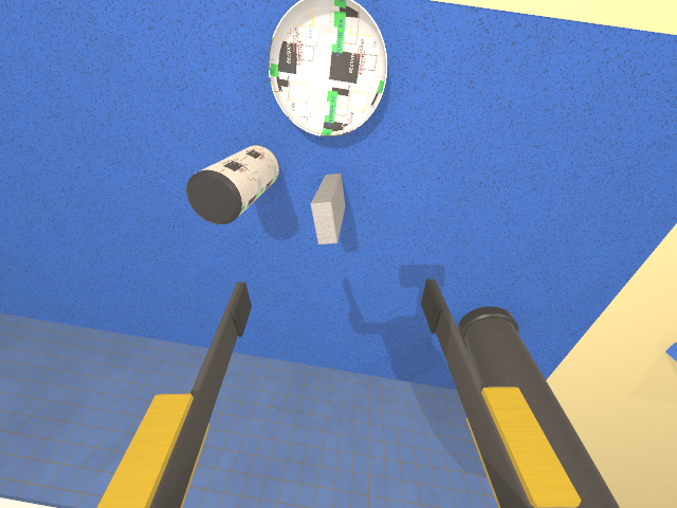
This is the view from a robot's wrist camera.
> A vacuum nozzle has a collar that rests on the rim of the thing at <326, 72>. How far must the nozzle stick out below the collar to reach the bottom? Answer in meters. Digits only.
0.027
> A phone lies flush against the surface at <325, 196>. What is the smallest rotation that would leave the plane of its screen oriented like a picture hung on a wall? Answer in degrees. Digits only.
0
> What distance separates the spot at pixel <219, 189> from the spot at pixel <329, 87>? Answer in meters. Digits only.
0.175
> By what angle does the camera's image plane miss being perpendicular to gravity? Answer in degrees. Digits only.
31
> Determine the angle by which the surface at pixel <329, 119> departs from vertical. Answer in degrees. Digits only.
62
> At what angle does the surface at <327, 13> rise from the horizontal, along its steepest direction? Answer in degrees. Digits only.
35
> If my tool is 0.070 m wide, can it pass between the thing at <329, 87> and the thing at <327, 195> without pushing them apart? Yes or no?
no
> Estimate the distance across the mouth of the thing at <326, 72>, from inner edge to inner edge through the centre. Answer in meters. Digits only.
0.120
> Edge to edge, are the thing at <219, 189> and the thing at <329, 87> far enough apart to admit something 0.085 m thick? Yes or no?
no
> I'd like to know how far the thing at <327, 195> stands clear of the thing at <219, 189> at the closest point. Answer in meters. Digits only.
0.062
